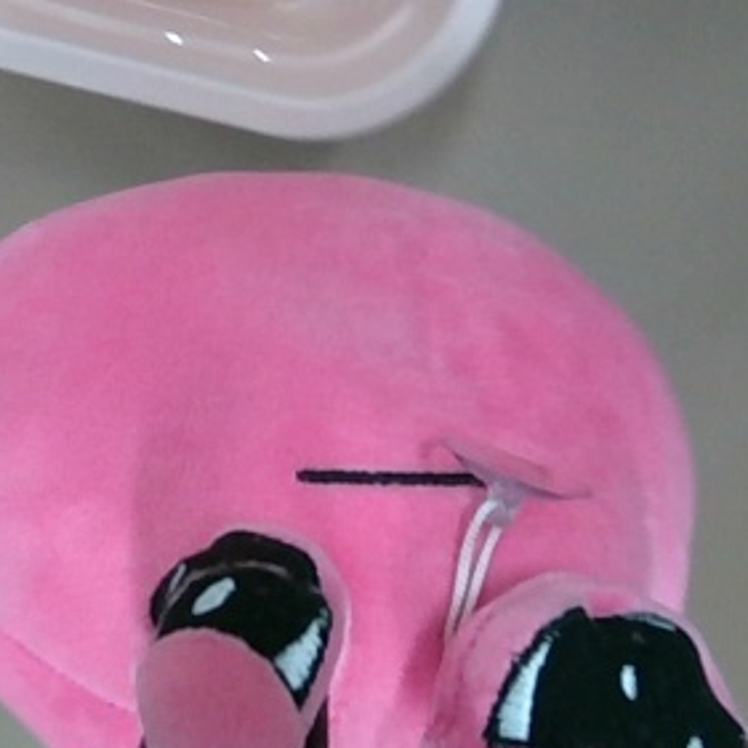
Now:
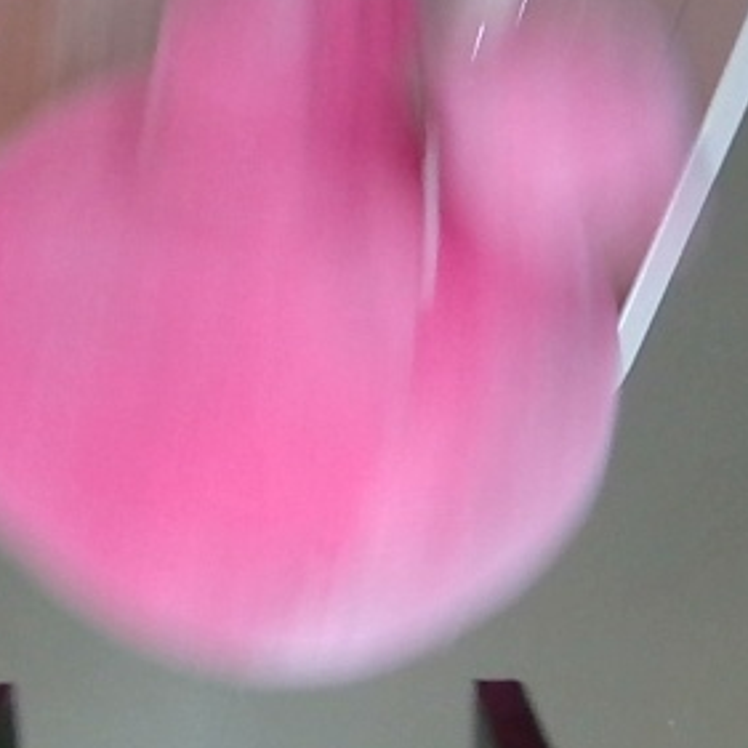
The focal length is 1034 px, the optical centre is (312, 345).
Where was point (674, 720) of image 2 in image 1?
hidden
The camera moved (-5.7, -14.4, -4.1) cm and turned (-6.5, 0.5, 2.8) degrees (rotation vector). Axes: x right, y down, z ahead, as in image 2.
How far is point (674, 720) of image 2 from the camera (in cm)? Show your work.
In image 1: hidden, so can't triangulate
Estimated depth ≈ 66.3 cm
